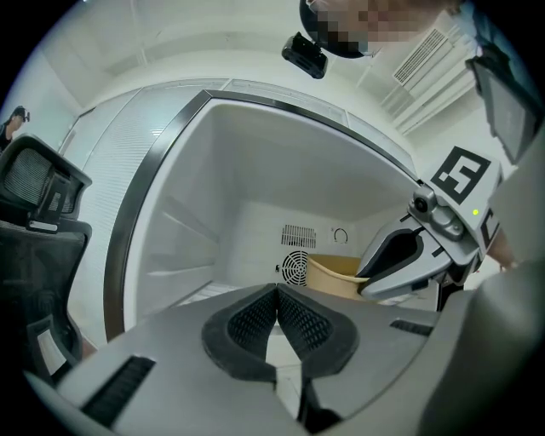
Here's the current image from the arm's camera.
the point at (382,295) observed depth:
10.3 centimeters
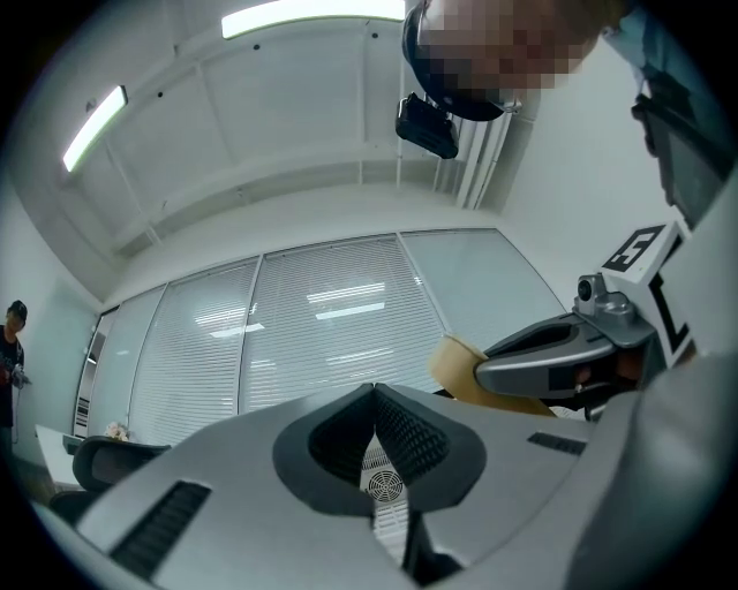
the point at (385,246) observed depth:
125.3 centimeters
